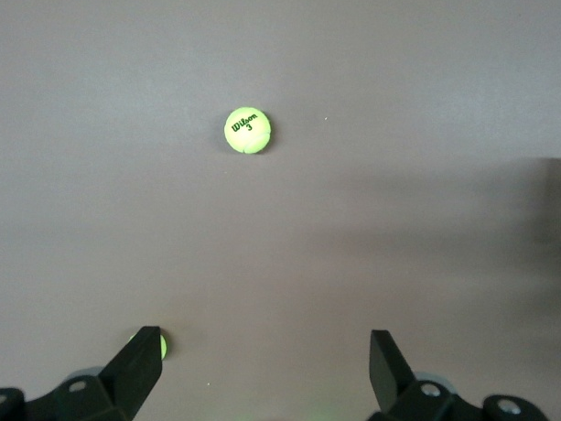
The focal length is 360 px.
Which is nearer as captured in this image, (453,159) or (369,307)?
(453,159)

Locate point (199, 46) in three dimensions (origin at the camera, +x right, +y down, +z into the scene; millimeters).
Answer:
(-124, -254, 552)

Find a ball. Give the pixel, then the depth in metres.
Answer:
(246, 131), 0.514 metres

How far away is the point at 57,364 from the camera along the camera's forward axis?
2.185ft

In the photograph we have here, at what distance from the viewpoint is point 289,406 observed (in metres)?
0.663

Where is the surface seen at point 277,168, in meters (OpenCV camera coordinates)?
(-0.004, -0.068, 0.582)

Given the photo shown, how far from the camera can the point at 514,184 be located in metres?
0.571

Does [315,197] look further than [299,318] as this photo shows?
No

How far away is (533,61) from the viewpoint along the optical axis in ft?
1.757

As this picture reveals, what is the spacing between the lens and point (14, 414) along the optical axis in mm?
97

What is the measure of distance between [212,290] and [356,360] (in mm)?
290

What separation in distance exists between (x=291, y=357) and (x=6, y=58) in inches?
26.86

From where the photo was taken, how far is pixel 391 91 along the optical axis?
0.552 m

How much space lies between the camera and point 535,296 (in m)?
0.604

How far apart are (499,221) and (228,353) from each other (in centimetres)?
52.8

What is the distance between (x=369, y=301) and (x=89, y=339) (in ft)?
1.693

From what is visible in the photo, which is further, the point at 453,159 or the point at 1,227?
the point at 1,227

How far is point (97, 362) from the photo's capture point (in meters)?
0.662
